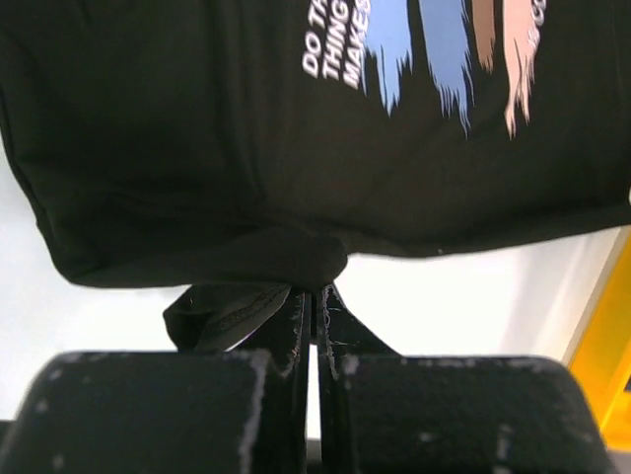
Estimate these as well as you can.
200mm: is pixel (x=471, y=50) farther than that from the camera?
Yep
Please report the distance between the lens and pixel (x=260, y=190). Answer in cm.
25.9cm
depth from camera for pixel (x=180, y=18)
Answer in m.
0.213m
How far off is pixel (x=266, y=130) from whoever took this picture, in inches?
9.9in
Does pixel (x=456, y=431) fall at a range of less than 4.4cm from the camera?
Yep
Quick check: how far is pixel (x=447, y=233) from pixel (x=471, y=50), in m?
0.154m
